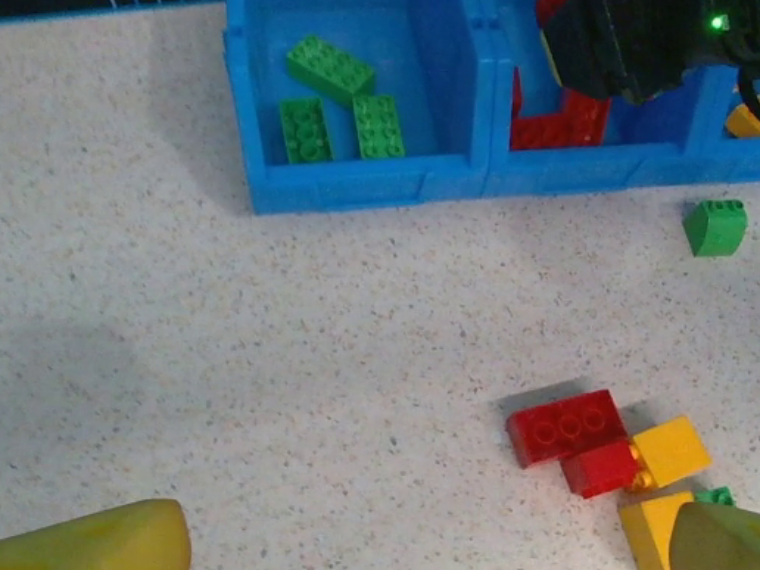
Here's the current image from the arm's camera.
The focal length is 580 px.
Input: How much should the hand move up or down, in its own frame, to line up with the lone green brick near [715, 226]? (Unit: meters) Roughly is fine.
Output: 0.05 down
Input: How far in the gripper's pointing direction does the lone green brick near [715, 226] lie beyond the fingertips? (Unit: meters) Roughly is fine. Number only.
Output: 0.33
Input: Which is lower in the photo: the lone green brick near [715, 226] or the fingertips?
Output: the fingertips
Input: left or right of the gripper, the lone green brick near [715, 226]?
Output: right
